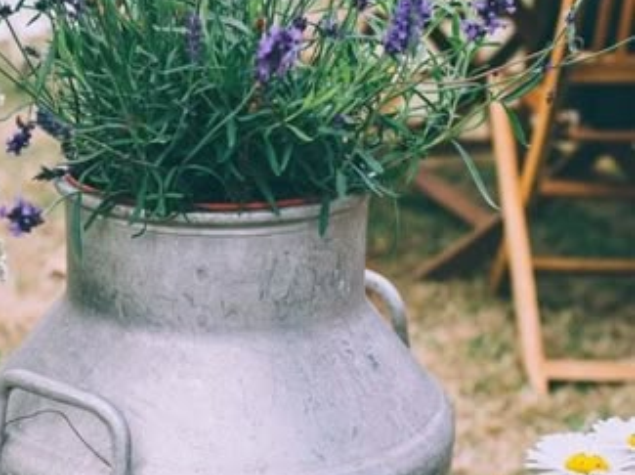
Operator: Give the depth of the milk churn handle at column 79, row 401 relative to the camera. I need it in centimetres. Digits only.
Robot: 146.9
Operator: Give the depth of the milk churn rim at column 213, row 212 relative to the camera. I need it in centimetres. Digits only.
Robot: 148.8
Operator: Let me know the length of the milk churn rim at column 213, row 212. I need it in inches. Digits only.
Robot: 8.4
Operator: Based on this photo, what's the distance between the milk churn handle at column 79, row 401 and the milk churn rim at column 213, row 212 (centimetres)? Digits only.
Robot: 16.1
